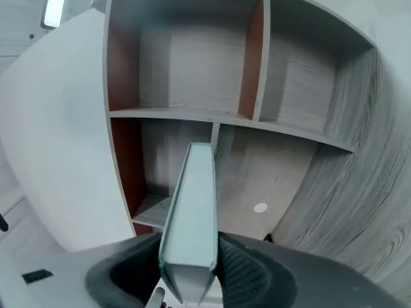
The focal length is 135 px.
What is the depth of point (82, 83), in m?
0.316
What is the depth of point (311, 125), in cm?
30.1
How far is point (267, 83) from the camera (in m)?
0.275
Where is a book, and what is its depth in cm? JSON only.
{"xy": [192, 201], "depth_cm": 11.0}
